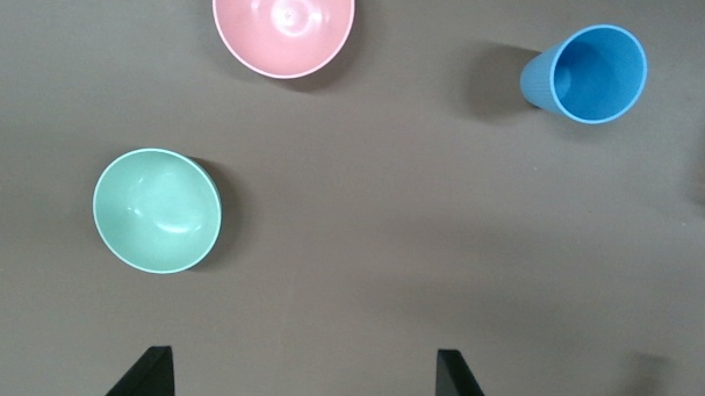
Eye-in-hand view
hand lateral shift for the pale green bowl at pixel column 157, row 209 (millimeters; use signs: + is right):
-196
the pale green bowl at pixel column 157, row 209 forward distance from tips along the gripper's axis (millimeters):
362
